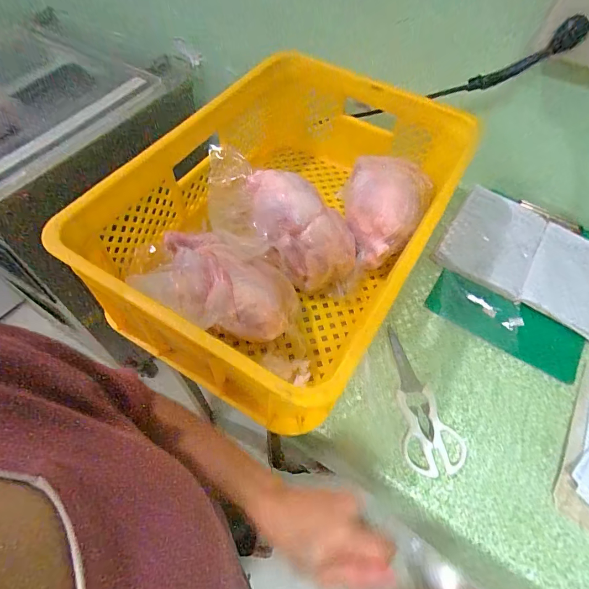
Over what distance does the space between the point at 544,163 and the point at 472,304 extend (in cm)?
30.9

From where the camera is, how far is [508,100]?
1.916 feet

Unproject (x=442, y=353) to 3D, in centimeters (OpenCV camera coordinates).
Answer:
(21.0, 8.6, 51.3)

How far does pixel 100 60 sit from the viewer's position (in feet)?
2.47

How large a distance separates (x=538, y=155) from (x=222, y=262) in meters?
0.58

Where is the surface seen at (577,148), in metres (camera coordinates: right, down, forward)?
(0.464, -0.237, 0.616)

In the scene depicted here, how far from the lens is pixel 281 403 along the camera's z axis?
0.42m

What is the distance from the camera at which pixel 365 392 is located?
1.557ft

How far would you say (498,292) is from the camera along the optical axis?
56.3cm

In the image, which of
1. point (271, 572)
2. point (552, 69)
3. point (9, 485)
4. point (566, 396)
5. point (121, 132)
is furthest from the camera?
point (271, 572)

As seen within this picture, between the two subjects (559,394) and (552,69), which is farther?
(552,69)

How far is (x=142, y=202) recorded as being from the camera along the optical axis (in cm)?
46.3

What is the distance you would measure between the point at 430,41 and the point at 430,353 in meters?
0.65

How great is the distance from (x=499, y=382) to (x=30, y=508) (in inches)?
20.76

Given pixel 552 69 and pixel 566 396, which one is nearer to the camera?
pixel 566 396

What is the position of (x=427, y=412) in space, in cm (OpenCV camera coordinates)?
(17.1, 15.3, 46.0)

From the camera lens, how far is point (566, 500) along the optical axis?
41.4 centimetres

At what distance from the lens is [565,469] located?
427 millimetres

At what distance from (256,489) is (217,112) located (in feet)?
1.59

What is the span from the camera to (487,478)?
0.42 m

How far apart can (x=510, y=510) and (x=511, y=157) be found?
0.57 metres

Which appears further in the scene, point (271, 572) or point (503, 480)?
point (271, 572)

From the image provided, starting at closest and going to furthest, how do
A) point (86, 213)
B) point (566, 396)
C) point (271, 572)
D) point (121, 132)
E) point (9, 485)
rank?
point (9, 485) < point (86, 213) < point (566, 396) < point (121, 132) < point (271, 572)
